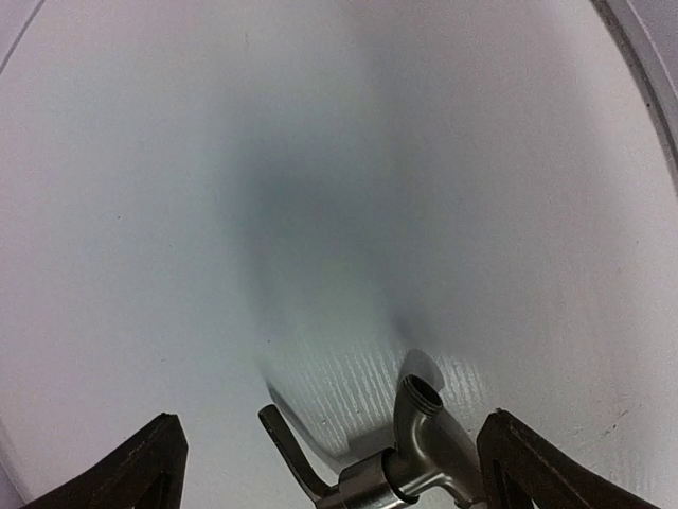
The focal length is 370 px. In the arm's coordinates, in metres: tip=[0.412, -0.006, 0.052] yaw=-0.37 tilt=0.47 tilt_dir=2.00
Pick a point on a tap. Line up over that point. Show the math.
Tap: at (429, 456)
Where the gripper would land: (383, 359)
Gap right in the image ≈ 0.025 m
Gap up in the image ≈ -0.032 m
Image right, in the arm's axes = (cos(yaw), sin(yaw)) = (cos(-0.37), sin(-0.37)) = (0.932, -0.362)
Image up, in the arm's axes = (-sin(yaw), cos(yaw)) = (0.362, 0.932)
Move = gap right * image right + gap up * image up = 0.025 * (0.932, -0.362) + (-0.032) * (0.362, 0.932) = (0.012, -0.039) m
New position = tip + move = (0.412, -0.006) + (0.012, -0.039) = (0.424, -0.045) m
Length of the move = sqrt(0.012^2 + (-0.039)^2) = 0.041 m
Lined up before moving (within 0.02 m)? 0.041 >= 0.02, so no
